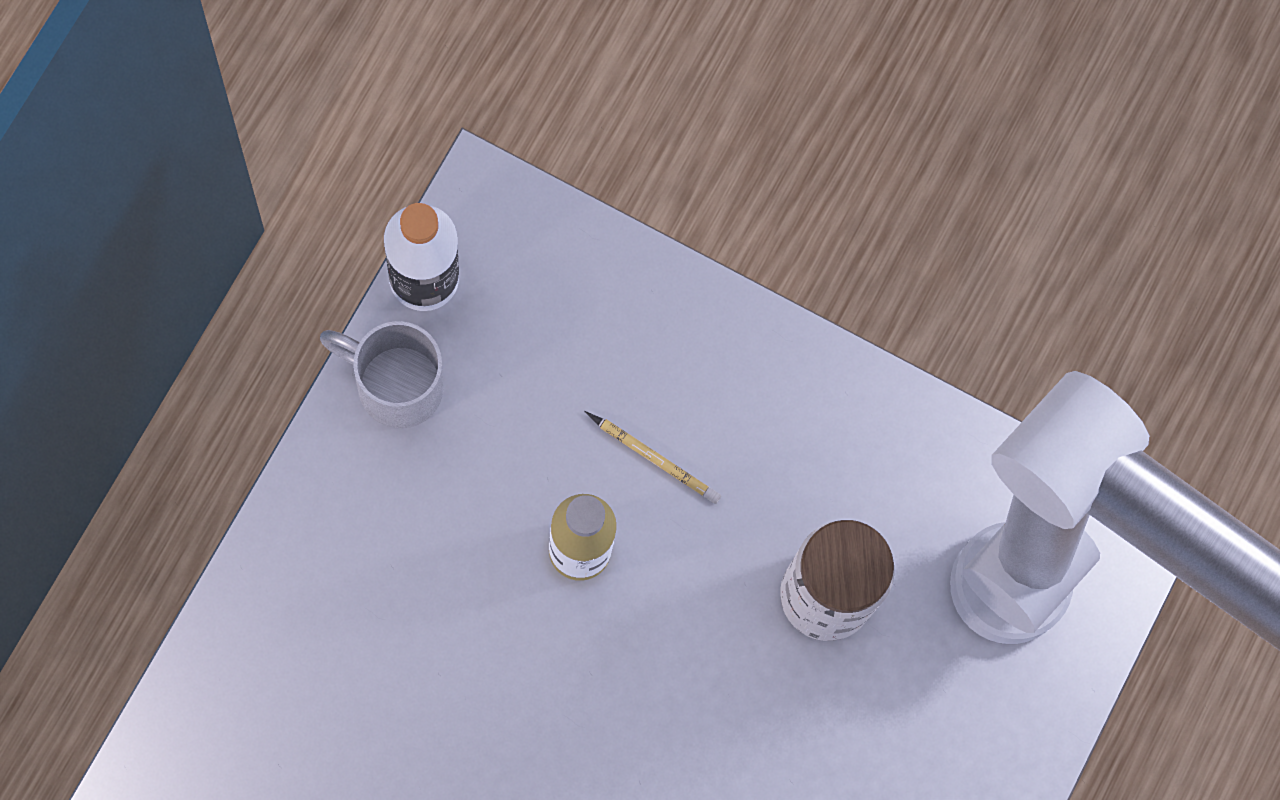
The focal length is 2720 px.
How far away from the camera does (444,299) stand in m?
2.27

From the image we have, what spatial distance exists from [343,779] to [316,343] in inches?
37.06

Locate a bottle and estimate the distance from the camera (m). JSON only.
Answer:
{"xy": [582, 536], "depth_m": 2.109}

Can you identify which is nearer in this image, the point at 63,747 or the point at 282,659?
the point at 282,659

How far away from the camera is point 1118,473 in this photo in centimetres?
184.6

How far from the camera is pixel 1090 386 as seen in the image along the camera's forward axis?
6.073 ft

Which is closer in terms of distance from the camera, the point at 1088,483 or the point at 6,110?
the point at 1088,483

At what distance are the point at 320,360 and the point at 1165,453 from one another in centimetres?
95.6

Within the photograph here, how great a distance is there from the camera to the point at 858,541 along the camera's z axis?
6.916 ft

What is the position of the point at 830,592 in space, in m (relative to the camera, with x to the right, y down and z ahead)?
(0.147, 0.149, 2.097)

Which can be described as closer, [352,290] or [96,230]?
[96,230]

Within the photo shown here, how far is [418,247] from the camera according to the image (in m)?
2.15

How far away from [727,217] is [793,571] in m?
1.03

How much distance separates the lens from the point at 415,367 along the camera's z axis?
2265 millimetres

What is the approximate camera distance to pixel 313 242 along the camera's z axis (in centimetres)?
307.1

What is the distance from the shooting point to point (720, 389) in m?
2.28

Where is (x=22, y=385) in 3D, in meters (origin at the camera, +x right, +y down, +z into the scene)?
(-0.563, -0.013, 2.478)

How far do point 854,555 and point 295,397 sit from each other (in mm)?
1081
